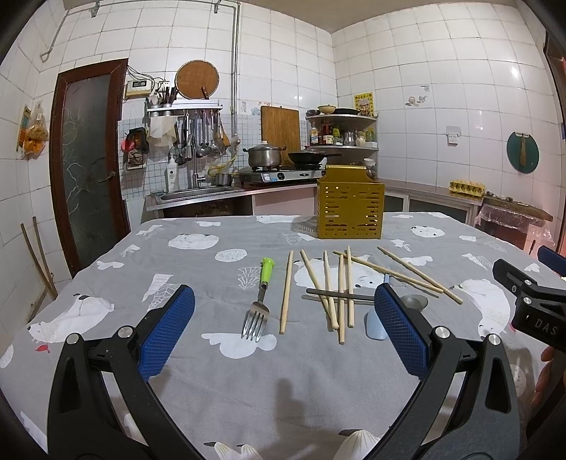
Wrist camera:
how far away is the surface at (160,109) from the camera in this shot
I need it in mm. 1211 millimetres from the camera.
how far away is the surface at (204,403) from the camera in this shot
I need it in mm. 126 millimetres from the camera.
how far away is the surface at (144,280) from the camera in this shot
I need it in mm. 298 millimetres from the camera.
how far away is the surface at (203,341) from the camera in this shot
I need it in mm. 199 millimetres from the camera.
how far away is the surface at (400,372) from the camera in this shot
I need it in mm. 146 millimetres from the camera.
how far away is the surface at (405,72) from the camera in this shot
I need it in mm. 1511 millimetres from the camera.
